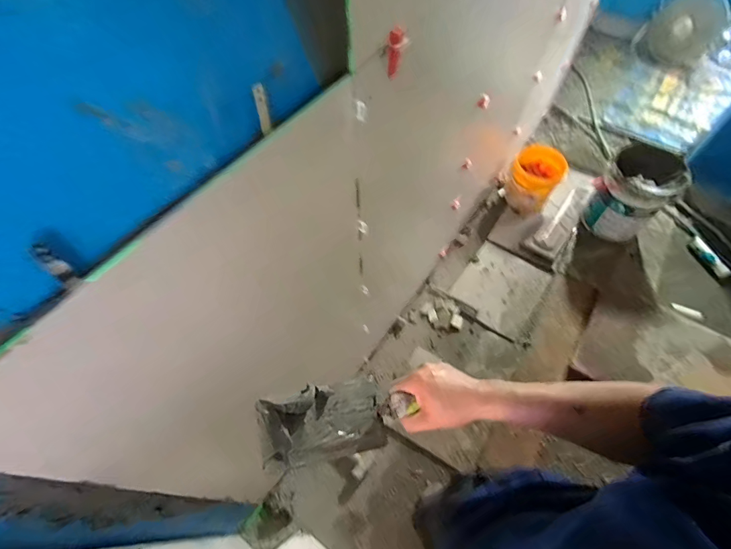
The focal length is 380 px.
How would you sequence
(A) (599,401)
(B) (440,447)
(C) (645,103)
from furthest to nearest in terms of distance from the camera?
(C) (645,103)
(B) (440,447)
(A) (599,401)

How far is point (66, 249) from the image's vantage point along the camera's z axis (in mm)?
347

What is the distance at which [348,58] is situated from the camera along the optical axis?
52.1 centimetres

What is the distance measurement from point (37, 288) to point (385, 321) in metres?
1.46

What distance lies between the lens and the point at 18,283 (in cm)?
33.0

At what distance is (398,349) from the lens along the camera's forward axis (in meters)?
1.58

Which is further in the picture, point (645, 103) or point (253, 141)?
point (645, 103)

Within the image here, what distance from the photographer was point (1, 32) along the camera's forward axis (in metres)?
0.25

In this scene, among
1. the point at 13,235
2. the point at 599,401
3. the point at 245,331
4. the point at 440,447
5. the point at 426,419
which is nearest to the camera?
the point at 13,235

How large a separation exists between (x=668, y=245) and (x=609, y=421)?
1904 mm

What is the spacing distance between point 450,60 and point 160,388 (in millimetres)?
1398

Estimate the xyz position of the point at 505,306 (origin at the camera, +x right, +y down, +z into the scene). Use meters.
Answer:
(0.622, 0.141, 1.701)

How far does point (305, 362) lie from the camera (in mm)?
857

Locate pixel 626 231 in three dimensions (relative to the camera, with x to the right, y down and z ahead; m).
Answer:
(1.234, -0.202, 1.818)

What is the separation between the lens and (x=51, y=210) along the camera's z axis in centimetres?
32.7

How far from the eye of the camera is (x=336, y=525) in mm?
1233

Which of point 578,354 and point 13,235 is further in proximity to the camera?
point 578,354

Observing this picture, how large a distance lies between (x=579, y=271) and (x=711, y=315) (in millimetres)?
563

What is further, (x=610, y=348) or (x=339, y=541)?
(x=610, y=348)

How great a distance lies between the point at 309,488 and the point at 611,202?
172.9 cm

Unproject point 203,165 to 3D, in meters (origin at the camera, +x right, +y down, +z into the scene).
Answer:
(-0.182, -0.122, 0.431)

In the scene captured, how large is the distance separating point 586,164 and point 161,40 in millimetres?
2362

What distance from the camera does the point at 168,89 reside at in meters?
0.36
